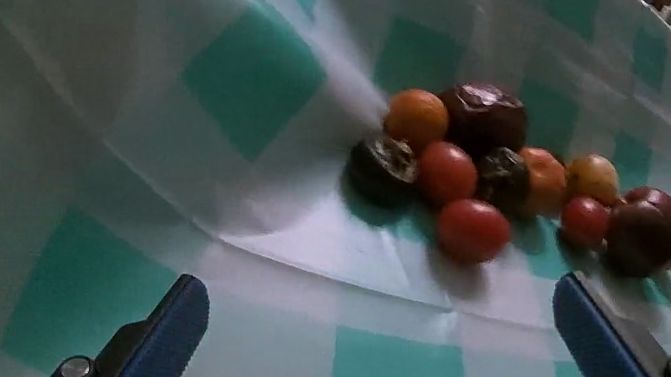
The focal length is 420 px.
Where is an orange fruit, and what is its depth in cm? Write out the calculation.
Pixel: (417, 117)
Edge pixels: (390, 101), (444, 137)
Span in the image = sqrt((444 - 390)**2 + (137 - 101)**2) = 65 px
Physical span ~ 3.7 cm
Depth = focal length * physical span / span in the image = 420 * 3.7 / 65 = 23.9 cm
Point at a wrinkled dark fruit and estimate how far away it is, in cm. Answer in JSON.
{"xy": [382, 167], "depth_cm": 21.1}
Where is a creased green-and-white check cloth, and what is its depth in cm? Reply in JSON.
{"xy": [246, 93], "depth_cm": 15.7}
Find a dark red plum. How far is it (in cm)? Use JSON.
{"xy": [645, 230], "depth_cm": 24.4}
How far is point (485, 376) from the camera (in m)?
0.164
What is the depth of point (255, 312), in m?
0.145
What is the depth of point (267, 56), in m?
0.159
